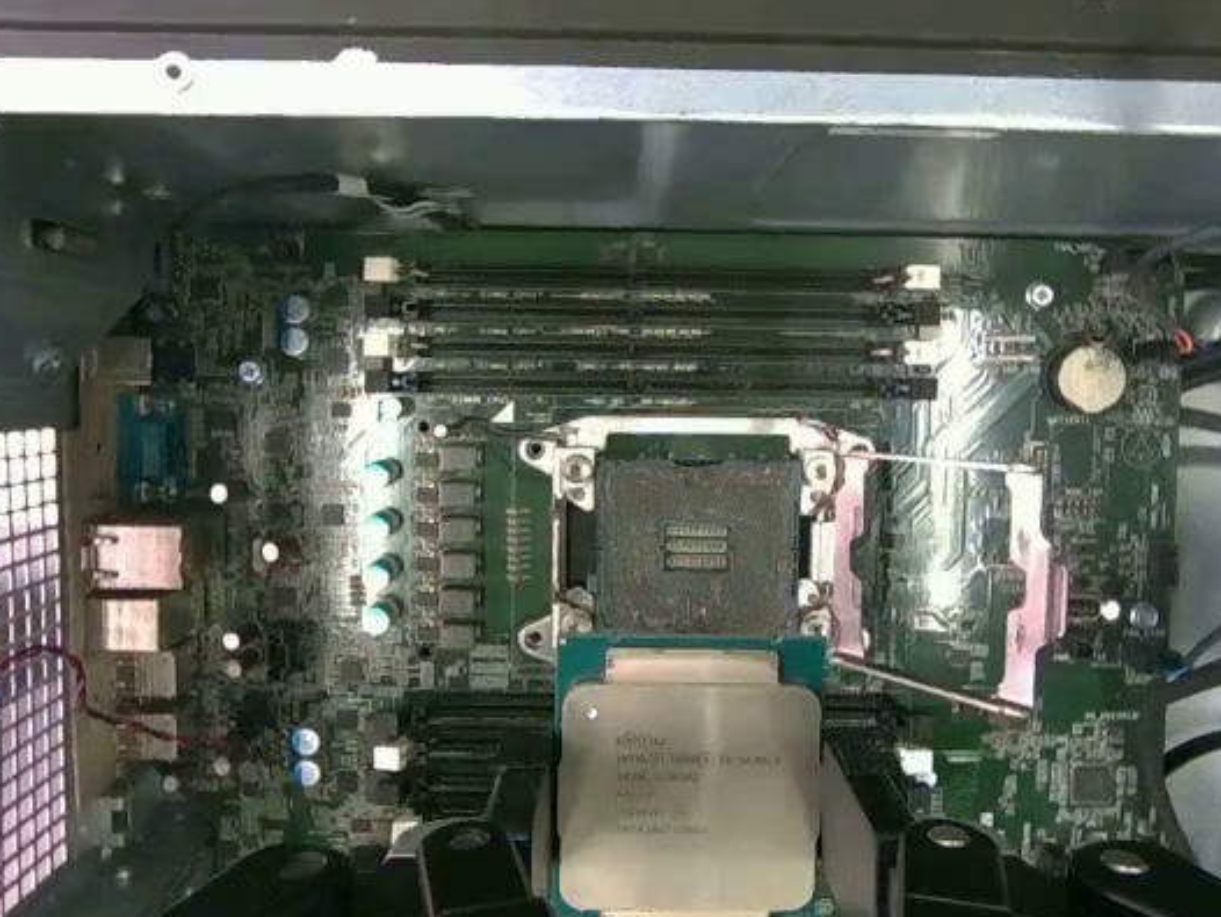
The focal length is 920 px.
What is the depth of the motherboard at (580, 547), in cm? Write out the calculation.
Physical size ≈ 30.5 cm
Opposite edges: (96, 541), (1176, 555)
Size in pixels = √((1176 − 96)² + (555 − 541)²) = 1080 px
Depth = focal length × physical size / size in pixels = 920 × 30.5 / 1080 = 26.0 cm
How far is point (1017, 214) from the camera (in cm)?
23.6
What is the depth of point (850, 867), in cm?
12.6
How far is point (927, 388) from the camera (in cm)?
25.6
